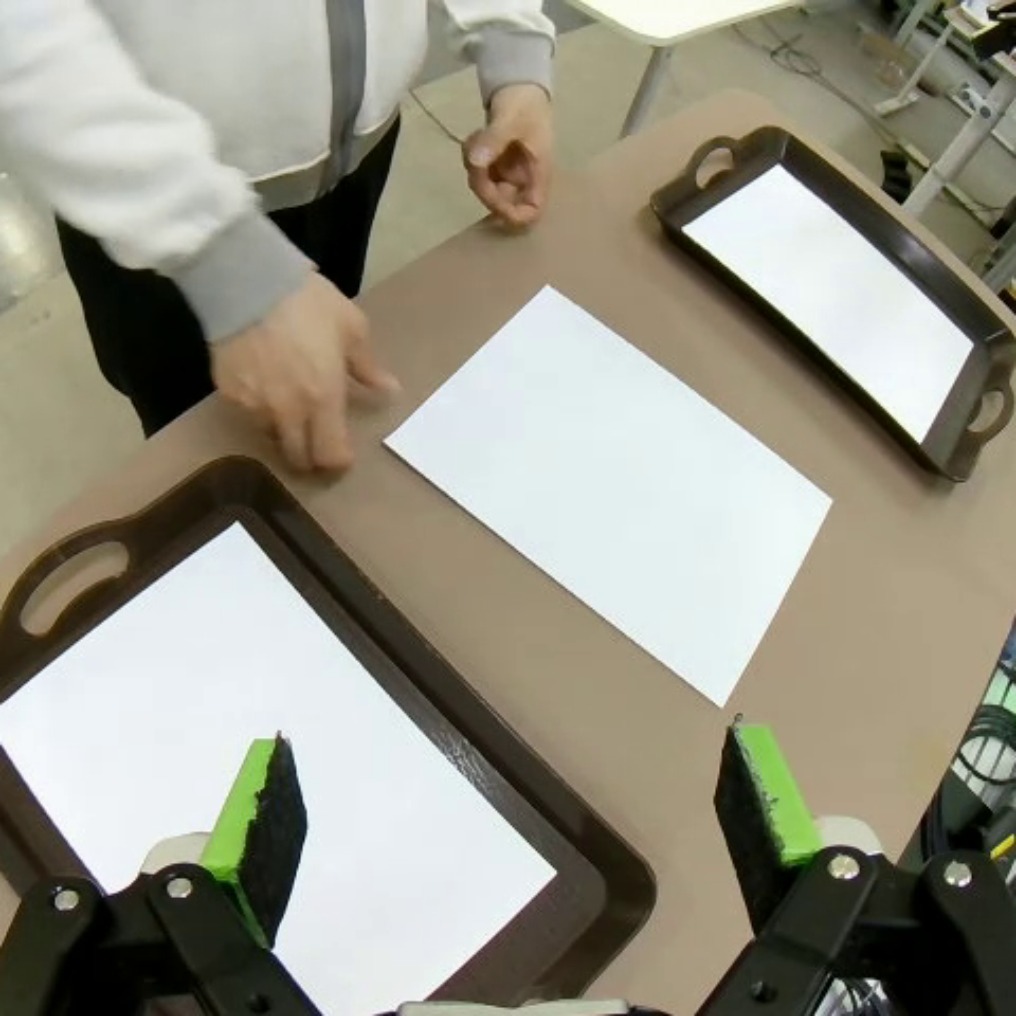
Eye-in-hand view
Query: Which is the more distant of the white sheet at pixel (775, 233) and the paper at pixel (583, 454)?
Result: white sheet
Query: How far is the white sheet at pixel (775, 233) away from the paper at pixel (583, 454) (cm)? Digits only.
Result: 36.2
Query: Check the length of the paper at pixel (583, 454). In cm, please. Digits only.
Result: 29.5
